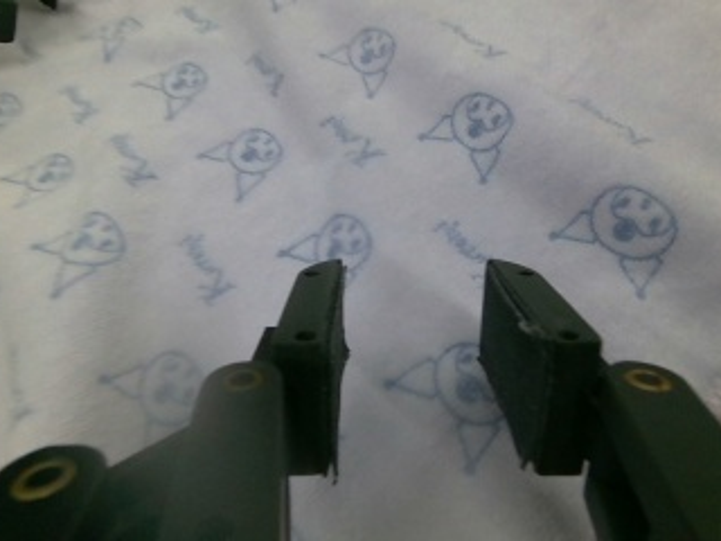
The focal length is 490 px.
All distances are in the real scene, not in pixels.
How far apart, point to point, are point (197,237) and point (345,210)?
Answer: Roughly 5.1 centimetres
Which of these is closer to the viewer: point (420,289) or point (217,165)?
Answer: Point (420,289)
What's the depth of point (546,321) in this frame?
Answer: Roughly 7.4 centimetres
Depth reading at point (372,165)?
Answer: Roughly 16.1 centimetres
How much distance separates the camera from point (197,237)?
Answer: Roughly 16.4 centimetres
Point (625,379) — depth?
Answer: Roughly 6.6 centimetres
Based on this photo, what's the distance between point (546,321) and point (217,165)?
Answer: Roughly 13.6 centimetres
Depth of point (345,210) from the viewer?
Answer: Roughly 15.5 centimetres
